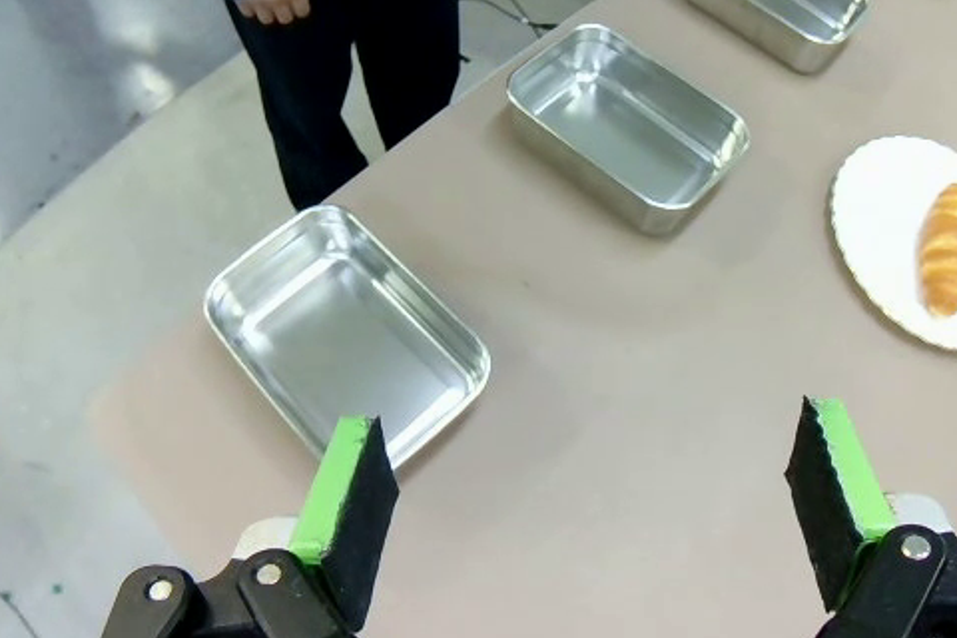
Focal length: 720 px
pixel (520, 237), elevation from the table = 0 mm
